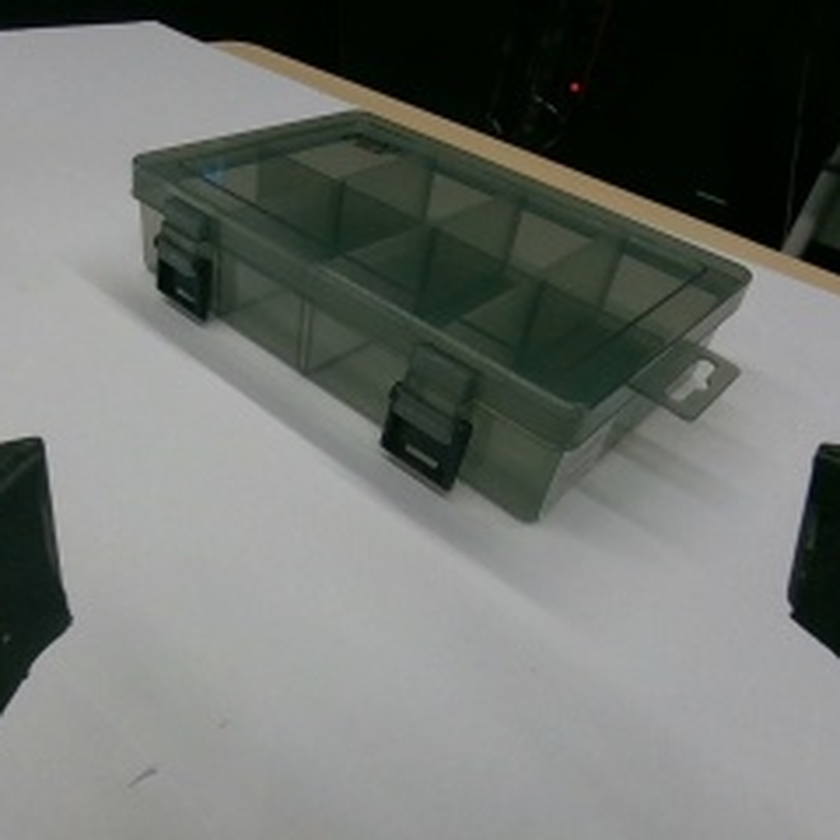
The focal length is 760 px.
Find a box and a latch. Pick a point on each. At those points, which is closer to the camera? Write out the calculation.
Box: at (502, 316), depth ≈ 25.3 cm
Latch: at (425, 428), depth ≈ 22.4 cm
Depths: 22.4 < 25.3
Answer: latch
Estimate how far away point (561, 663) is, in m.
0.193
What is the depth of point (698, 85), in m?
1.726
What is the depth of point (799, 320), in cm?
35.5
